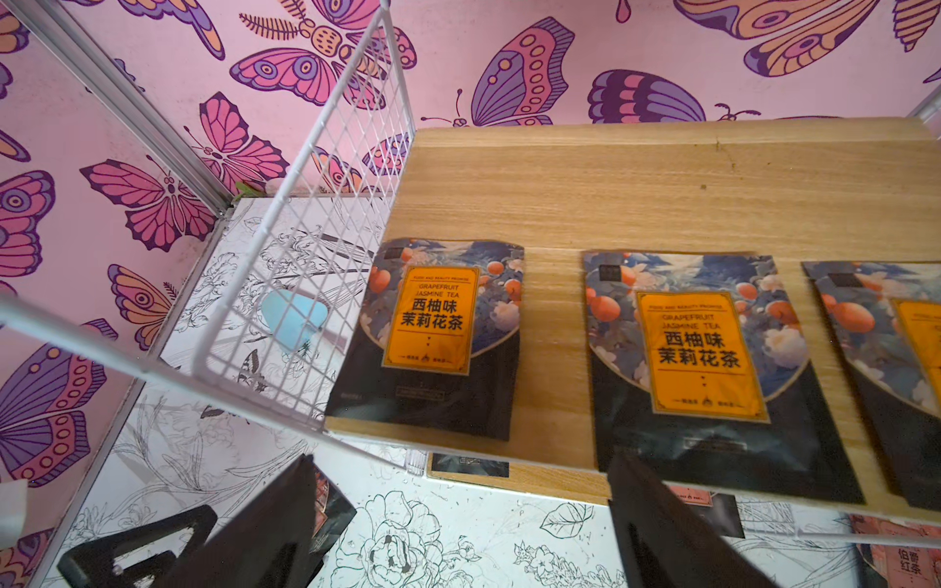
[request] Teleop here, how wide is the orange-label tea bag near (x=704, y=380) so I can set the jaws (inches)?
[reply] 1.5 in.
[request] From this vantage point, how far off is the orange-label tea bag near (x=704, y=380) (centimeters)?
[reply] 12.8 cm.
